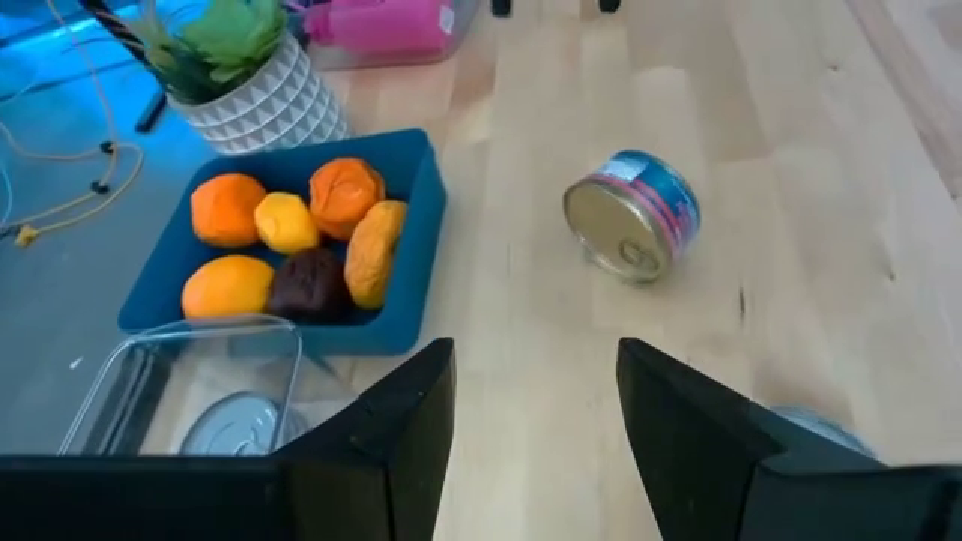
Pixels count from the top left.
Prompt: Looking at the image, how far left or right of the fingertips is the small tin can at (x=633, y=211)? Reply in plain English.
Response: Centering the tool tip on the small tin can at (x=633, y=211) calls for a sideways translation of 8.0cm to the right.

Prompt: Compute the depth of the small tin can at (x=633, y=211) in camera coordinates. Reply in plain English.
Response: Along the camera's viewing axis, the small tin can at (x=633, y=211) is 29.8cm out.

